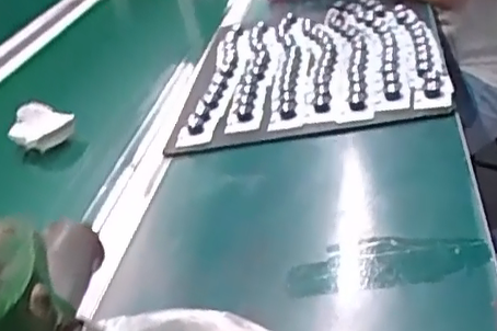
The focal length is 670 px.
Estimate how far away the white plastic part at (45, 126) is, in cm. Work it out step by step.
Opposite edges: (16, 112), (73, 132)
True size ≈ 7.9 cm
Apparent size = √((73 - 16)² + (132 - 112)²) = 60 px
Depth = focal length · true size / apparent size = 670 · 7.9 / 60 = 88.2 cm
